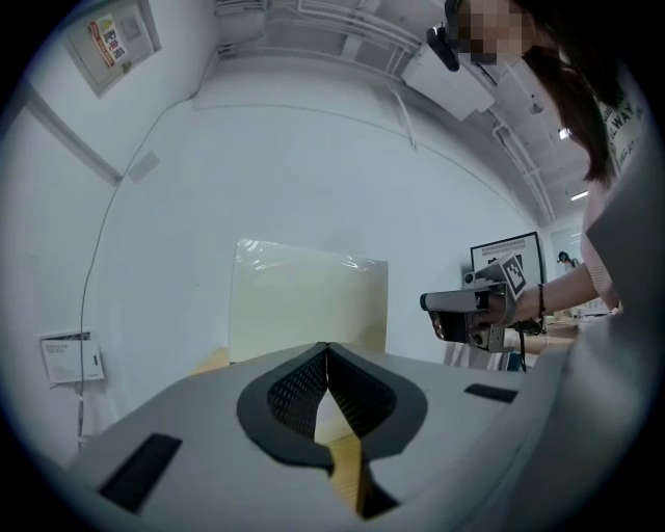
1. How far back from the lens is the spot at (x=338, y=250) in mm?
668mm.
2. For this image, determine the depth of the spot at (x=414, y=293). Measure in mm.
732mm.
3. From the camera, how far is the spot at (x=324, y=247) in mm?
657mm.
